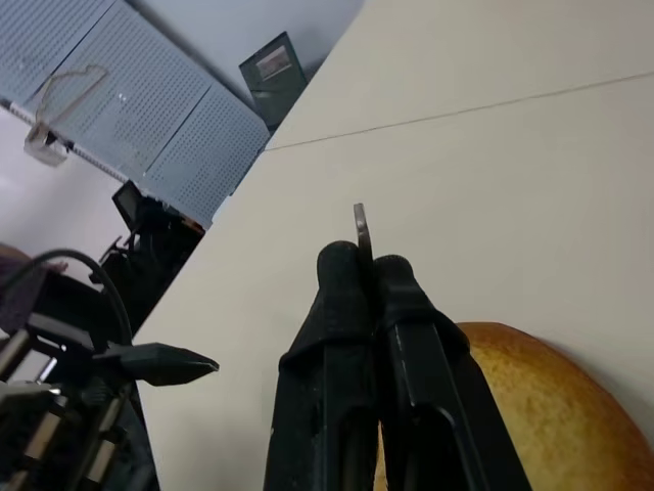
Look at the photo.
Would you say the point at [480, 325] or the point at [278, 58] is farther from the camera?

point at [278, 58]

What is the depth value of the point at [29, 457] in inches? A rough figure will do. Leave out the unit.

8

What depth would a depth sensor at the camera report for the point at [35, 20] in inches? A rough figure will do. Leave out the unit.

45

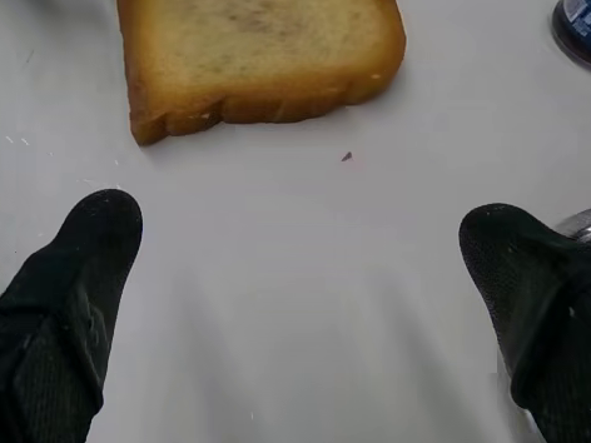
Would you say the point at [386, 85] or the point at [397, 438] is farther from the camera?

point at [386, 85]

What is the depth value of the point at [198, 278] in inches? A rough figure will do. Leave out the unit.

8

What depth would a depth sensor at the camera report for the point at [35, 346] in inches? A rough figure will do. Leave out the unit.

2

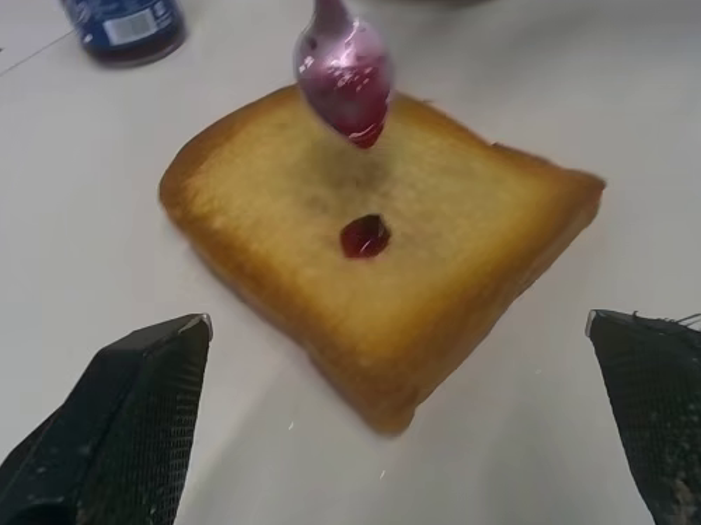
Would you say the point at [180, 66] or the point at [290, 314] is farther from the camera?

point at [180, 66]

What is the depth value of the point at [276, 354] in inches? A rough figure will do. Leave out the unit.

7

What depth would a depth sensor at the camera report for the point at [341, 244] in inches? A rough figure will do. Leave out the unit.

7

